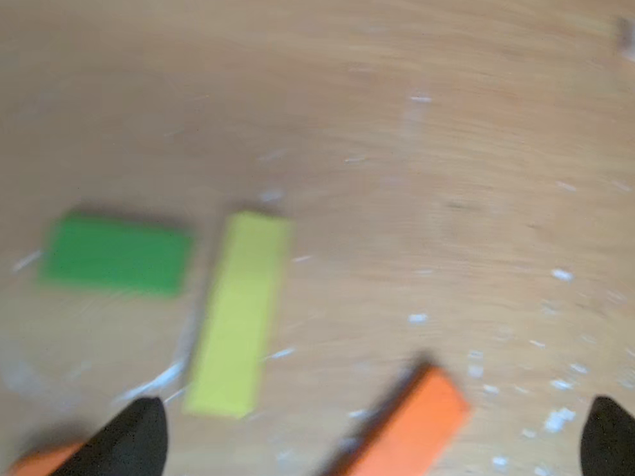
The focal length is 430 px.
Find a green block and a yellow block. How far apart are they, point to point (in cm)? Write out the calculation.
Green block: pixel (114, 254), depth ≈ 20.7 cm
Yellow block: pixel (222, 388), depth ≈ 20.7 cm
Difference in the image plane ≈ 7.9 cm
Depth difference = 20.7 - 20.7 = 0.0 cm
Distance = sqrt(difference in the image plane^2 + depth difference^2) = sqrt(7.9^2 + 0.0^2) = 7.9 cm
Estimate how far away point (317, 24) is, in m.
0.279
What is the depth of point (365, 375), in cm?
23.5
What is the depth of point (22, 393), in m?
0.195
